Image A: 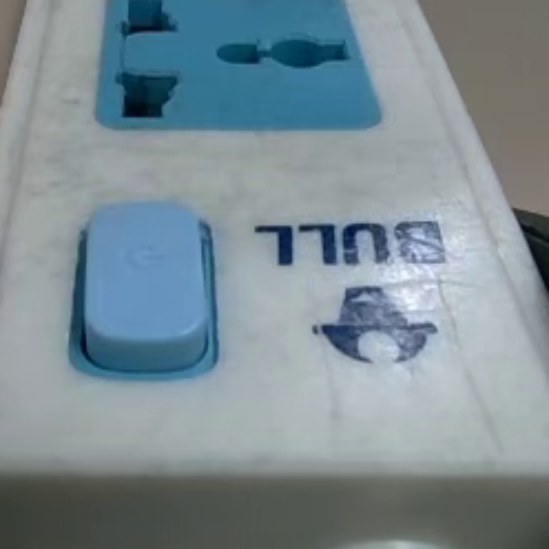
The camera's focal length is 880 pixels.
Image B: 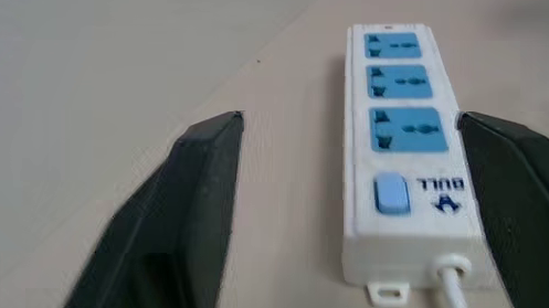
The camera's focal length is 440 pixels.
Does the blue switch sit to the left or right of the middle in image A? Left.
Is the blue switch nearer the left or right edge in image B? Right.
